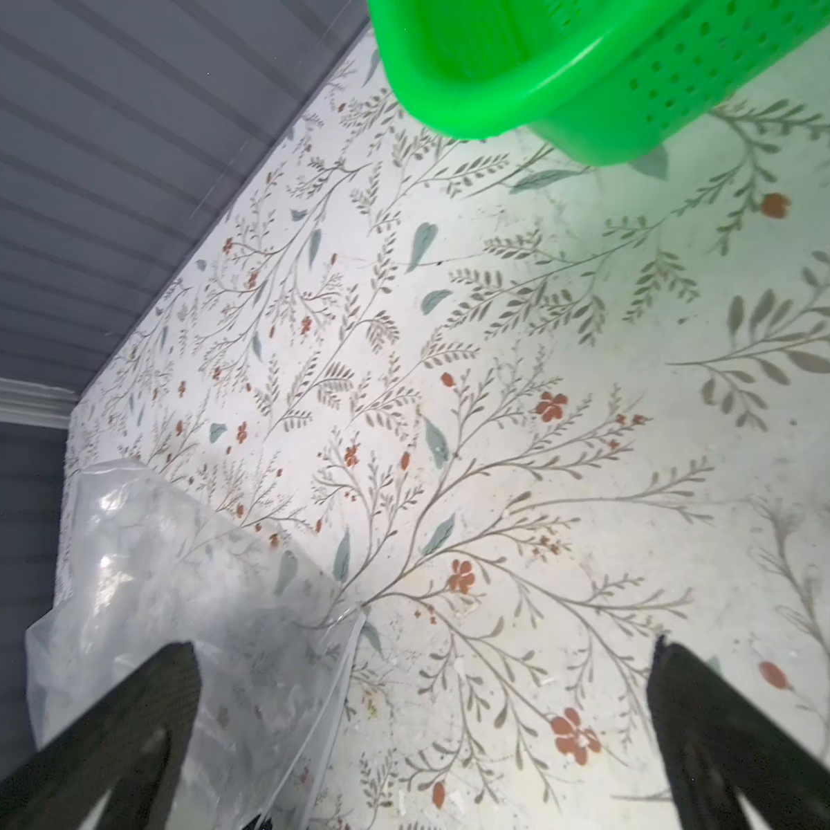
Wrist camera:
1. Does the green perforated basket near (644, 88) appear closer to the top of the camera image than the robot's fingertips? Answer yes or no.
Yes.
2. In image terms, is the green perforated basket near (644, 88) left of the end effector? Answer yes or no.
no
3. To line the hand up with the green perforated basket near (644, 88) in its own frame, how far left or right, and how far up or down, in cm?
7.7 cm to the right; 10.6 cm up.
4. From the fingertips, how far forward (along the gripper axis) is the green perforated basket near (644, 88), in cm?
About 12.3 cm.
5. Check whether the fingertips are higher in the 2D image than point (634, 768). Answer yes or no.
Yes.
